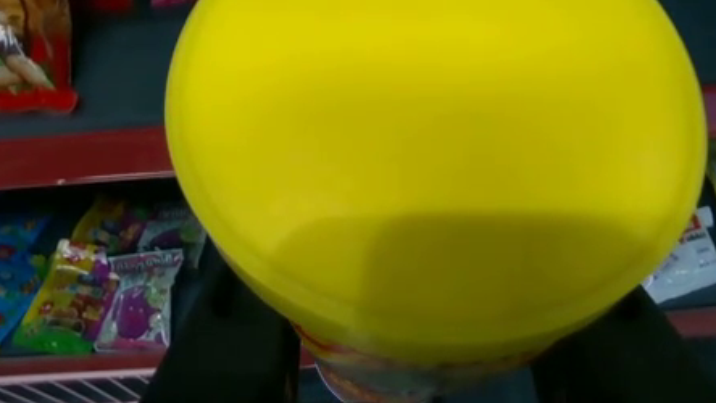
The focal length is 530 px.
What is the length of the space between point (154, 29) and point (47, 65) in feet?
0.34

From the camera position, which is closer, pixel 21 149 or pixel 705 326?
pixel 21 149

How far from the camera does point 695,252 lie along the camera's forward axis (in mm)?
732

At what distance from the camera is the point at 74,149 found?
1.288ft

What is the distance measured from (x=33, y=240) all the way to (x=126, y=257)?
17.8cm

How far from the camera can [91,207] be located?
2.826ft

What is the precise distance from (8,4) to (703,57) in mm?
545

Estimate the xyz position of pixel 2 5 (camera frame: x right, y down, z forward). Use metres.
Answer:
(-0.269, -0.148, 0.393)

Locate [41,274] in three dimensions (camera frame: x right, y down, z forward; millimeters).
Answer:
(-475, 110, 799)

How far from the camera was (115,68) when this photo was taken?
438 mm

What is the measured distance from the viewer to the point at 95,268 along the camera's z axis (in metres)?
0.79

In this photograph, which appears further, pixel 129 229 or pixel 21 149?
pixel 129 229

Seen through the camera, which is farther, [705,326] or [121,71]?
[705,326]

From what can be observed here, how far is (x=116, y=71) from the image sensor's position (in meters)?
0.43

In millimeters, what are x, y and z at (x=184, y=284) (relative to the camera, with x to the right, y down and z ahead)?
(-251, 120, 772)

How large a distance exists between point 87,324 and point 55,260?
0.13 metres

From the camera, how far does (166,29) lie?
0.47m

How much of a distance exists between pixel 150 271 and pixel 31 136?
39.8 centimetres

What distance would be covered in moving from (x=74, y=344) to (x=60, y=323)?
0.04m

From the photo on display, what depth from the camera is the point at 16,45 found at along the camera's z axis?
0.39 meters

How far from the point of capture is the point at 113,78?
0.43 metres
